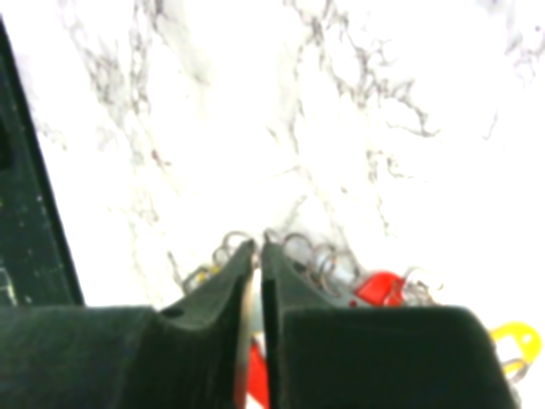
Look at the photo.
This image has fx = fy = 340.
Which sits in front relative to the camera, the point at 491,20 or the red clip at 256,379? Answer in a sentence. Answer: Between the point at 491,20 and the red clip at 256,379, the one that comes first in depth is the point at 491,20.
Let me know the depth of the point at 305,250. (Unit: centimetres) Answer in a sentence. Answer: The distance between the lens and the point at 305,250 is 18.7 cm.
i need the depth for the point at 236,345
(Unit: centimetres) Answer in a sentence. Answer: Judging by eye, the point at 236,345 is 7.6 cm from the camera.
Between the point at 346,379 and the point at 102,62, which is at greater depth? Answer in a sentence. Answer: Comparing how far the point at 346,379 and the point at 102,62 are from the camera, the farther is the point at 102,62.
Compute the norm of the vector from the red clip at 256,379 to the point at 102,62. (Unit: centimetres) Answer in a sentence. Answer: The real-world distance between the red clip at 256,379 and the point at 102,62 is approximately 20.9 cm.
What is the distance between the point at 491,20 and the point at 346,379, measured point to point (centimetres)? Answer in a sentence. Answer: In the real scene, the point at 491,20 and the point at 346,379 are separated by 19.9 cm, point to point.
